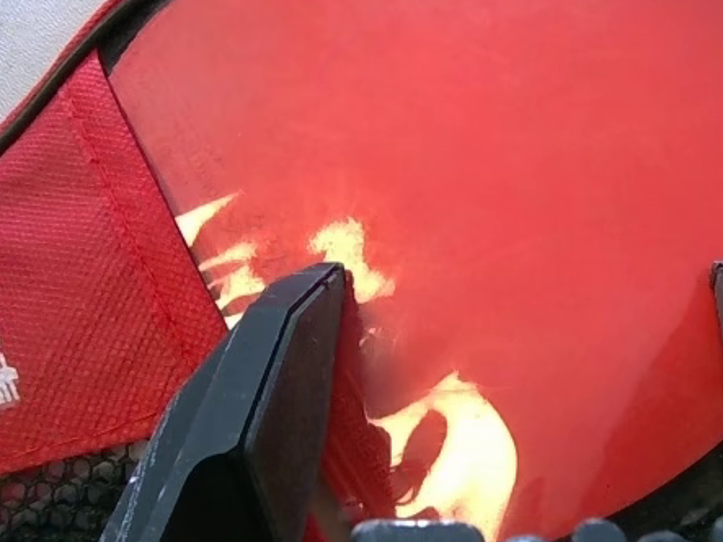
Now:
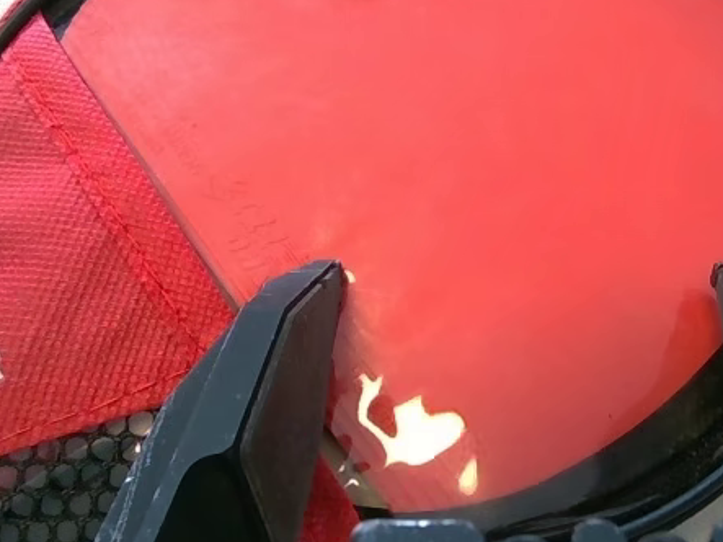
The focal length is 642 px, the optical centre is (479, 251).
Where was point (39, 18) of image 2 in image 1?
[94, 56]
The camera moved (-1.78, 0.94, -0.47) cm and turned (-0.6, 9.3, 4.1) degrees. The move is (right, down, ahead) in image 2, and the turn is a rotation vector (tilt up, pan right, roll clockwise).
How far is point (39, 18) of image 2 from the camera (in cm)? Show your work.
Same point in image 1: (94, 56)
Lens distortion: too large to triangulate
Depth by eye ≈ 12.3 cm
